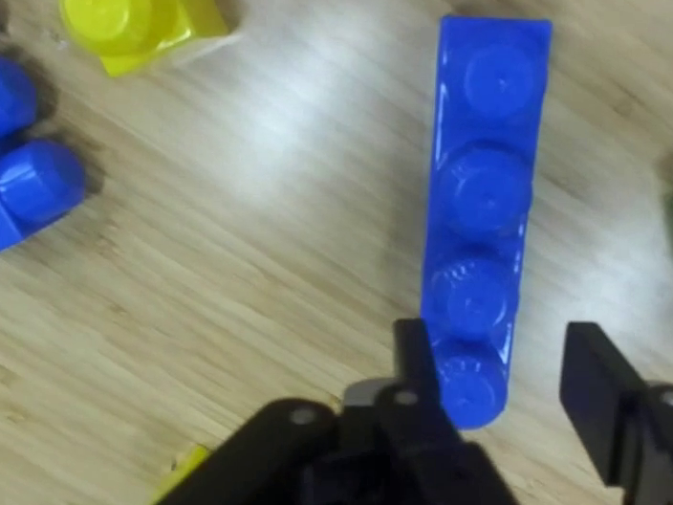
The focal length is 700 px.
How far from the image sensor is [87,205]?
27.5cm

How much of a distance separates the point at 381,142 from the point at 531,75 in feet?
0.25

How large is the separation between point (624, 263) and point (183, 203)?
16.7 cm

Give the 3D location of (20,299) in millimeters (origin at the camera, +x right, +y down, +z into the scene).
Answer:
(-128, 20, 292)

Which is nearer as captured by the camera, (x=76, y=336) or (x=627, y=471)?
(x=627, y=471)

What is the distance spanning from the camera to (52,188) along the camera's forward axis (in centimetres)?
24.8

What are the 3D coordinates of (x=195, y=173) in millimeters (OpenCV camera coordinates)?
(-52, -29, 266)

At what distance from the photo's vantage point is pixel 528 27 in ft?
0.62

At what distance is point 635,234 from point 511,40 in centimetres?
10.4

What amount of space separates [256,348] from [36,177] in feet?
0.34

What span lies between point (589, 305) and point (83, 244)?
19.7 centimetres

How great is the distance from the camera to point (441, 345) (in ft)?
0.69

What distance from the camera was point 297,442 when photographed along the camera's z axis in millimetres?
111

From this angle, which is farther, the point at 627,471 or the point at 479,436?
the point at 479,436

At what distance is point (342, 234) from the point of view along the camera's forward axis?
0.27m

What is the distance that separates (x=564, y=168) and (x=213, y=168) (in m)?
0.13

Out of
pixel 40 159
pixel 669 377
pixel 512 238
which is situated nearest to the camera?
pixel 512 238

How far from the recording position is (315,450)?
4.46 inches

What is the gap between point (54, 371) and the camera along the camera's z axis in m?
0.30

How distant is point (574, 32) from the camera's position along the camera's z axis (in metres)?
0.23

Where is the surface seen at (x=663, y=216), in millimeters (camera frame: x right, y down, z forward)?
(118, -13, 248)

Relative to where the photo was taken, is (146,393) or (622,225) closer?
(622,225)

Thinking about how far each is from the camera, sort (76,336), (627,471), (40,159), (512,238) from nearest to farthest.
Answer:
(627,471)
(512,238)
(40,159)
(76,336)
